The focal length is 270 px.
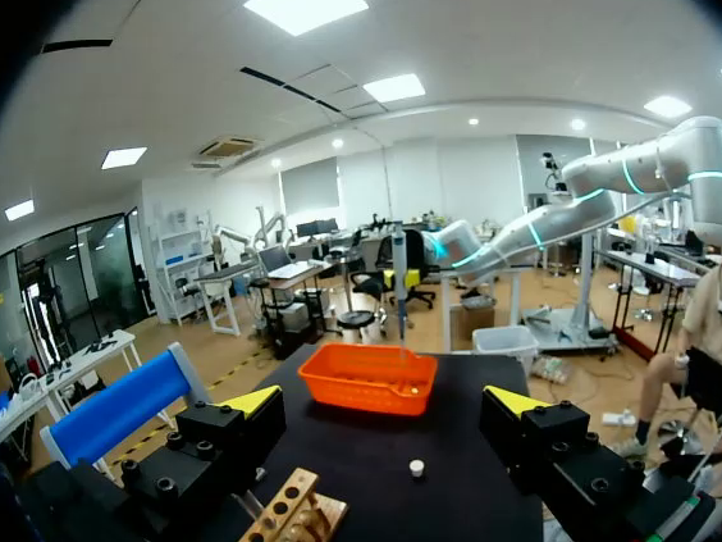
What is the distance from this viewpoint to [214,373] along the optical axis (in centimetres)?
219.1

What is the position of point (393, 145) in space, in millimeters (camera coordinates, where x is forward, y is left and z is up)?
(4953, -606, 2493)

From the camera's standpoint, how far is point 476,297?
91.86 inches

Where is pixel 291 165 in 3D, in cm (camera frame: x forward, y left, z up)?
(571.5, 159.7, 238.8)

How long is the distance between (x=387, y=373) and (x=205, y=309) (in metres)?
4.48

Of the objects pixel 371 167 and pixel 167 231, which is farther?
pixel 371 167

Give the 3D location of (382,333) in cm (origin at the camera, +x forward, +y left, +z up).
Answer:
(260.1, -20.4, -61.2)

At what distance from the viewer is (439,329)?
2540mm

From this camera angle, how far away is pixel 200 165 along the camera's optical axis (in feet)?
12.37

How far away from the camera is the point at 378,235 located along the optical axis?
4.55 meters

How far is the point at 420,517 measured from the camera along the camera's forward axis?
10.46 inches

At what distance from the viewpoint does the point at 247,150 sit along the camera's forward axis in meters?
4.01

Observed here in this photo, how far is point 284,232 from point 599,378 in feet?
11.86

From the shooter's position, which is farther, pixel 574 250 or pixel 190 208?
pixel 190 208

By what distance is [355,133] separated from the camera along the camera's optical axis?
4136 mm

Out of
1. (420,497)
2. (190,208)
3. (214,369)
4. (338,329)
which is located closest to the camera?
(420,497)

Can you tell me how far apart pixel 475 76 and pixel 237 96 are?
2507mm

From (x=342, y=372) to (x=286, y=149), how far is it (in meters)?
4.55

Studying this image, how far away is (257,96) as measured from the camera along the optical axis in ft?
7.59

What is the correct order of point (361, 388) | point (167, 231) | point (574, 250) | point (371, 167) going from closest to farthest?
point (361, 388), point (574, 250), point (167, 231), point (371, 167)

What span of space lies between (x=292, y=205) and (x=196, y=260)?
2642mm

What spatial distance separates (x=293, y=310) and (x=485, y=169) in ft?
13.70
